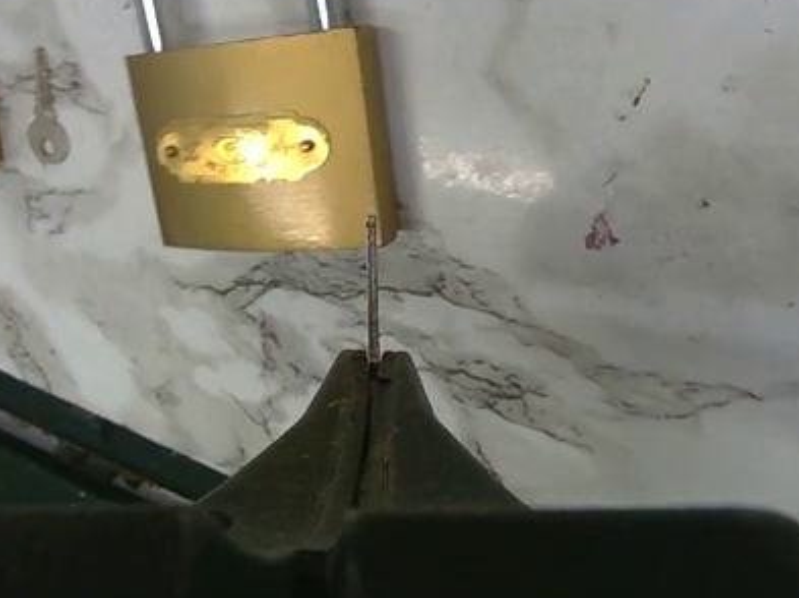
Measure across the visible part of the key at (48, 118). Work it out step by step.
True size ≈ 2.9 cm
Edges: (48, 68), (48, 163)
Size in pixels = 163 - 68 = 95 px
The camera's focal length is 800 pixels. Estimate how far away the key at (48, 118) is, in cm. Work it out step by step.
Depth = focal length · true size / size in pixels = 800 · 2.9 / 95 = 24.4 cm
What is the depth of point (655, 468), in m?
0.186
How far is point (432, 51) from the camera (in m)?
0.179
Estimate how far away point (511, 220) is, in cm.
18.3
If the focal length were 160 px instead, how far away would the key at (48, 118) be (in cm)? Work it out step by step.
Depth = focal length · true size / size in pixels = 160 · 2.9 / 95 = 4.9 cm
